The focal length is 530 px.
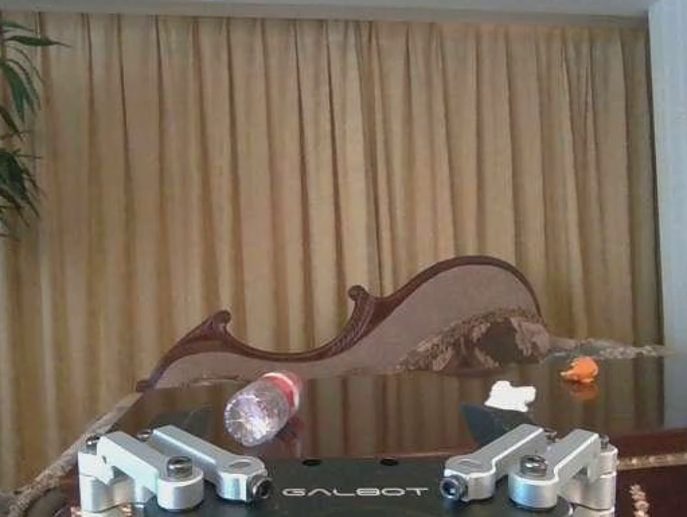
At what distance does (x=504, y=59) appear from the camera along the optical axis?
301.0 centimetres

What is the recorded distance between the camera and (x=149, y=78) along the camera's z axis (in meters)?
2.59

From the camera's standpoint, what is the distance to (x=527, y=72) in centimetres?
303.3

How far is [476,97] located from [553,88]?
0.46 metres

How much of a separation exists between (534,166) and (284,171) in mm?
1379

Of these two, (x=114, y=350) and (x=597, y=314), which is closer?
(x=114, y=350)

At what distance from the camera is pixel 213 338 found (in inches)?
80.90

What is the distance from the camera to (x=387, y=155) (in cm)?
284.3

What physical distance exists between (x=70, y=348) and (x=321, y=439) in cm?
225.5

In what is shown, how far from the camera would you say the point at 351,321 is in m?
2.18

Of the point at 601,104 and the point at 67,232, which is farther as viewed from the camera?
the point at 601,104

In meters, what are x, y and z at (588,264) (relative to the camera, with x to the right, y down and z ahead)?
(1.370, 0.037, 3.045)

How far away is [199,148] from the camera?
2.62m

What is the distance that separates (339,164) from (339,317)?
2.546 feet

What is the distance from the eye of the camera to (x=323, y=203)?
8.883 feet

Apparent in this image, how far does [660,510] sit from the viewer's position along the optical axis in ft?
1.99

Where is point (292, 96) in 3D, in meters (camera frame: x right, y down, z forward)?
(-0.264, -0.825, 2.735)

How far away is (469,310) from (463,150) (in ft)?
3.54

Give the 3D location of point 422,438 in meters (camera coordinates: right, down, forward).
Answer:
(0.091, 0.206, 0.601)

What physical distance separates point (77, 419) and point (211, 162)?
1414 mm

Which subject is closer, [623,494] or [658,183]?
[623,494]

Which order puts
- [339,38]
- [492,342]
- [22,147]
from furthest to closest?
[339,38] → [22,147] → [492,342]

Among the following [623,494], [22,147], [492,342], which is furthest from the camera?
[22,147]
